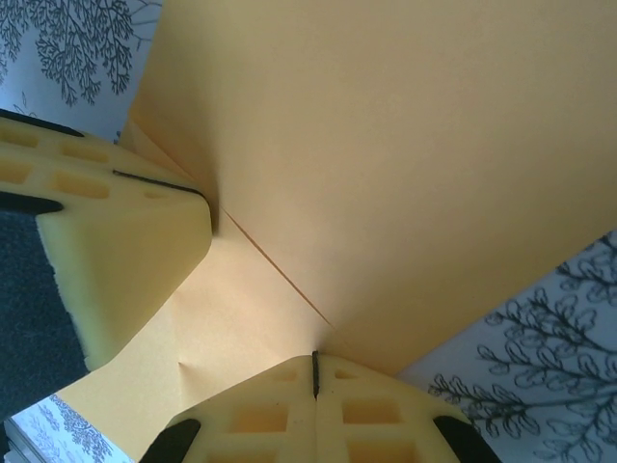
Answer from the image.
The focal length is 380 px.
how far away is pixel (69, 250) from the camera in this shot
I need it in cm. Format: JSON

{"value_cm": 6.1}

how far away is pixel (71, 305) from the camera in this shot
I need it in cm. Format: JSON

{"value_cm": 6.6}

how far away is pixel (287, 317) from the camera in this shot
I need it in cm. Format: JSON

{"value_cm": 9.5}

